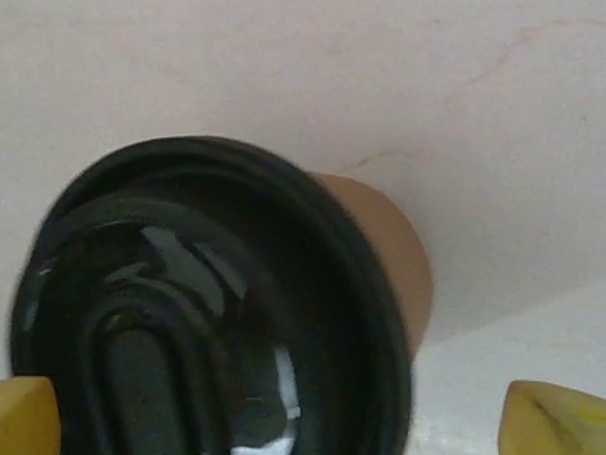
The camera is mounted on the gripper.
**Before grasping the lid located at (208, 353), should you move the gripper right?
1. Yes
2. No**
2.

